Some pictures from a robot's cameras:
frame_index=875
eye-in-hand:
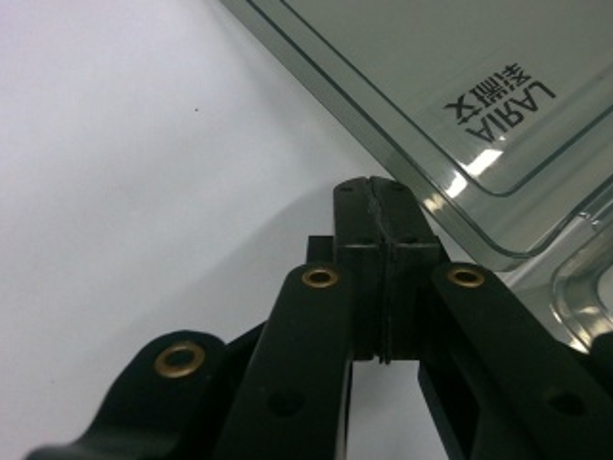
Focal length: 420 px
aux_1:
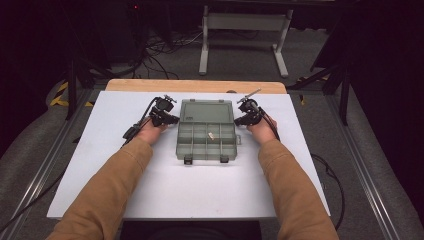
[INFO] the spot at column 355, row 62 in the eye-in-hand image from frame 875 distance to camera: 0.128 m
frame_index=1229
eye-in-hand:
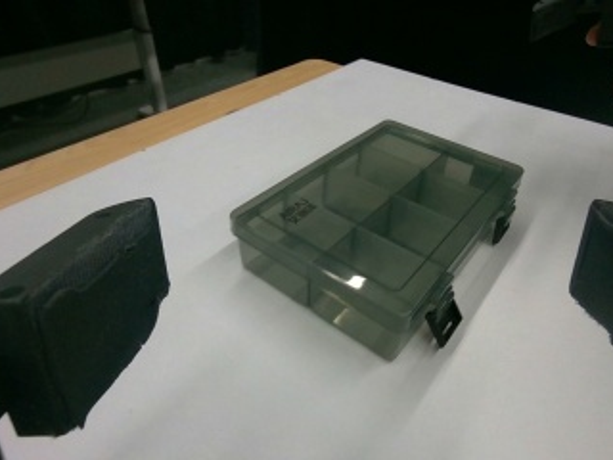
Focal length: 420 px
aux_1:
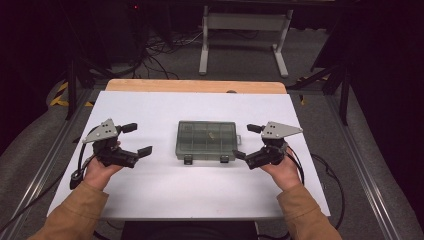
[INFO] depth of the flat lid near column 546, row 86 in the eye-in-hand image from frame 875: 0.125 m
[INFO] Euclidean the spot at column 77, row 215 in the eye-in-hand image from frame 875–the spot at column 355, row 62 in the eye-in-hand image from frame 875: 0.090 m
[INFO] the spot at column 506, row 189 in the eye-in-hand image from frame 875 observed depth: 0.105 m
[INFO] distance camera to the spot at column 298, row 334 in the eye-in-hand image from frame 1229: 0.258 m
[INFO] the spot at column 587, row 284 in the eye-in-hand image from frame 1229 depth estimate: 0.080 m
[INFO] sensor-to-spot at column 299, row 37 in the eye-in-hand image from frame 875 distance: 0.130 m
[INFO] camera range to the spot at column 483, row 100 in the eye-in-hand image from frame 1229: 0.561 m
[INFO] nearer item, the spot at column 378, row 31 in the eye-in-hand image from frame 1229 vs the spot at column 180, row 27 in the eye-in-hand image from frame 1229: the spot at column 378, row 31 in the eye-in-hand image from frame 1229
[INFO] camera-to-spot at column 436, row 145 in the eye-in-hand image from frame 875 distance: 0.117 m
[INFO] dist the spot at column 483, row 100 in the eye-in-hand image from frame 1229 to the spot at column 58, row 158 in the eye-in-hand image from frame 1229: 0.526 m
